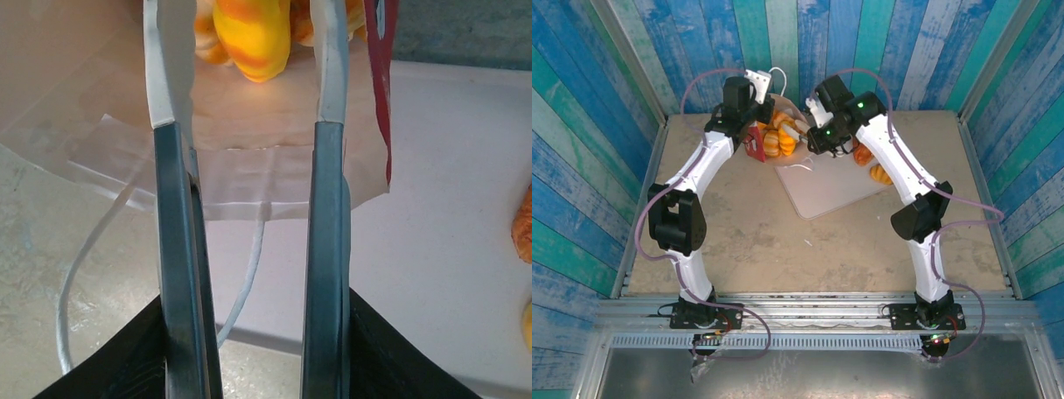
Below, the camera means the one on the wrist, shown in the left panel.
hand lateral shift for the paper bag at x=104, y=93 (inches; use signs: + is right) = -3.9
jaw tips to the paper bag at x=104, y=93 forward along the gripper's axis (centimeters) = 15.1
